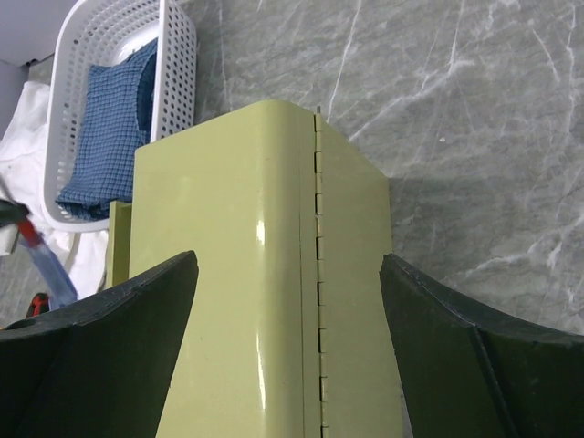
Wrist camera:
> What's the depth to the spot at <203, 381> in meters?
0.200
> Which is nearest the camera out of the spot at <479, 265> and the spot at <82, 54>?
spot at <479, 265>
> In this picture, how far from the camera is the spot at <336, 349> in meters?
0.202
